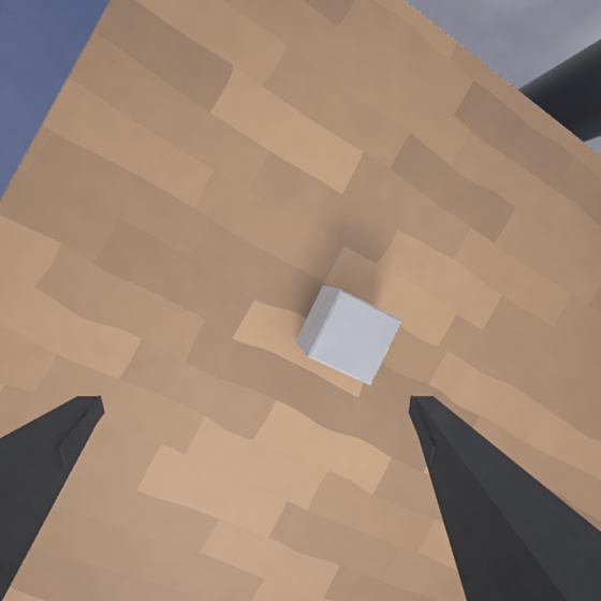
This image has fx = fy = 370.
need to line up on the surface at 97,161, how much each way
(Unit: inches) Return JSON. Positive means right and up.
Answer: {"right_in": -4.4, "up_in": 2.2}
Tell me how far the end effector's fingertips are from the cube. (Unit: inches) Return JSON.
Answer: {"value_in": 5.0}
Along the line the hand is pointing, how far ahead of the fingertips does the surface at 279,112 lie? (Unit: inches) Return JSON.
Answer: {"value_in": 7.5}
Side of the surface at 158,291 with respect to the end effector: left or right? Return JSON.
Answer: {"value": "left"}
